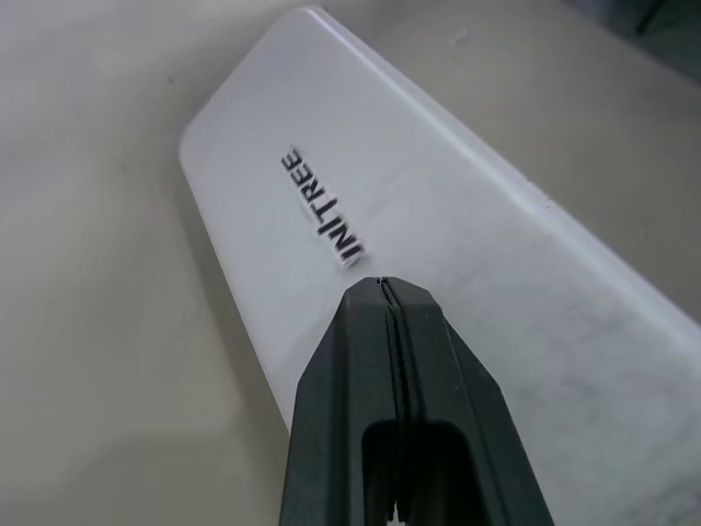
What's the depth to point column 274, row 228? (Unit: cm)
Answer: 12.9 centimetres
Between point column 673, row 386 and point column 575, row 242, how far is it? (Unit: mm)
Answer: 30 millimetres
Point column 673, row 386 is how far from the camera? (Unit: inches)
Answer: 2.9 inches
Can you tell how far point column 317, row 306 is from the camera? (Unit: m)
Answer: 0.112 metres
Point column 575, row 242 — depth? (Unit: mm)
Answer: 86 millimetres
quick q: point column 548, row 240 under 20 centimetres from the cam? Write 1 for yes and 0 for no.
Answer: 1
